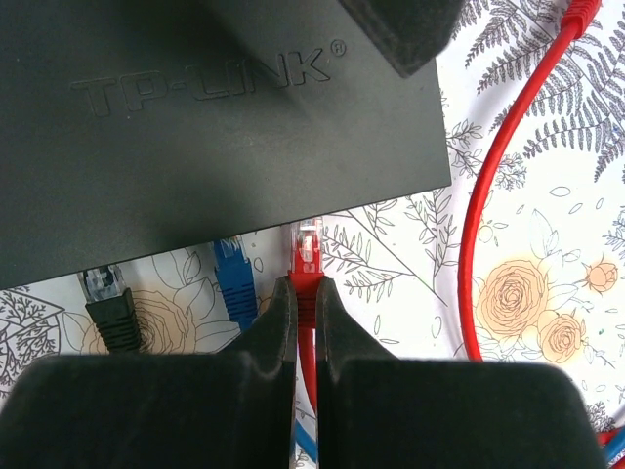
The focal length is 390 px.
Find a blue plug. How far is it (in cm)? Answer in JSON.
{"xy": [231, 276], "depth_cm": 14.0}
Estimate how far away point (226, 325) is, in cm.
15.7
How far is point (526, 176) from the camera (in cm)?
18.1
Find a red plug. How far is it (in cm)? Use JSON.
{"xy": [309, 249], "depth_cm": 14.0}
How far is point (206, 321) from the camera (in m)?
0.154
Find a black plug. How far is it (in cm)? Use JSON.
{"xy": [112, 309], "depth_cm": 12.9}
